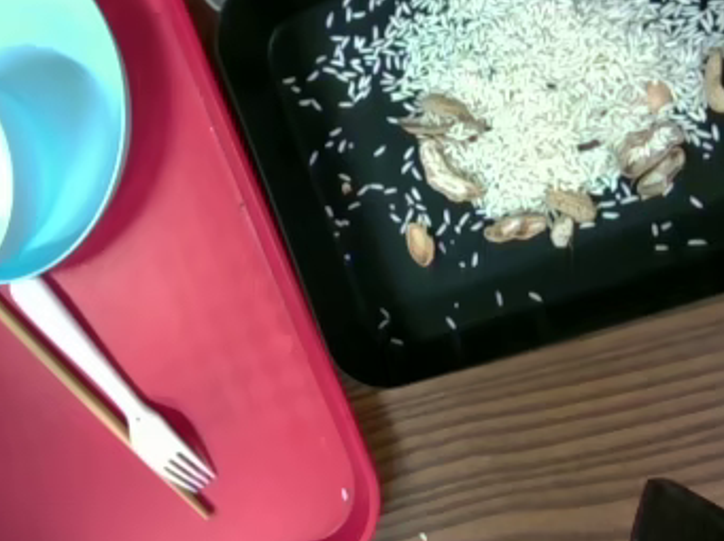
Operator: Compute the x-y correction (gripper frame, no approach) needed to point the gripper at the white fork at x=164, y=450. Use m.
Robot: Left 0.074 metres / down 0.177 metres.
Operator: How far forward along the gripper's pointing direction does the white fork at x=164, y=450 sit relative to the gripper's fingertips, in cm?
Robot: About 22.0 centimetres.
